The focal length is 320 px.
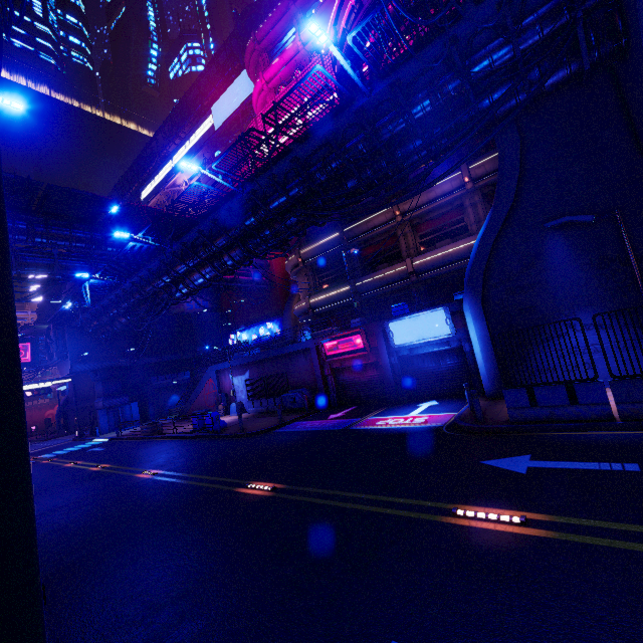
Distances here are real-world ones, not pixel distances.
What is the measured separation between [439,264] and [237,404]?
1944 centimetres

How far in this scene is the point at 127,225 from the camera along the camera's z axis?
98.3ft

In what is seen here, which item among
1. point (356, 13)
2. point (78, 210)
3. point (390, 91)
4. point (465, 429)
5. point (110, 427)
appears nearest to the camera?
point (465, 429)

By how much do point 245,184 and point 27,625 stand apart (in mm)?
17166

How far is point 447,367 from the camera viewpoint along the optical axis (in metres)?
17.8

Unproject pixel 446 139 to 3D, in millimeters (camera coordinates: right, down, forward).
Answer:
(4875, -7108, 12531)

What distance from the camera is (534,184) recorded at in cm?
1298

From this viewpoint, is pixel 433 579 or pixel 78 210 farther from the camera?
pixel 78 210

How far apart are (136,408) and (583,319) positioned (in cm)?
4226

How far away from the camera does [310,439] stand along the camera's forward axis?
14102mm

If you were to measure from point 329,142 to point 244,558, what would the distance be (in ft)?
47.6

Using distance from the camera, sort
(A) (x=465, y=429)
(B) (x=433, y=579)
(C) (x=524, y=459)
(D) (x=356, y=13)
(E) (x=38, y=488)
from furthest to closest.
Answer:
(E) (x=38, y=488)
(D) (x=356, y=13)
(A) (x=465, y=429)
(C) (x=524, y=459)
(B) (x=433, y=579)

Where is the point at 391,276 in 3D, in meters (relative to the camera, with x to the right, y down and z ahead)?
(5.29, -3.39, 24.38)

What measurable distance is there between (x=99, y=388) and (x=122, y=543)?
36.1 metres

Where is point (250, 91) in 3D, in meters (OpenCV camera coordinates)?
(-9.51, -30.82, 43.16)

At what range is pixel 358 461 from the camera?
32.8 ft

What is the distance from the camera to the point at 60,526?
9680 mm

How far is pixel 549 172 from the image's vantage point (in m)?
12.7

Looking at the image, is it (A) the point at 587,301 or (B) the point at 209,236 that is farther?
(B) the point at 209,236

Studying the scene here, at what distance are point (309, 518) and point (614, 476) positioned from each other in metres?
6.06

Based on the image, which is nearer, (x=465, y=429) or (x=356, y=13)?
(x=465, y=429)

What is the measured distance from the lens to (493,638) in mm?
3479

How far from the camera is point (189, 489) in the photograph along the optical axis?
1066 centimetres
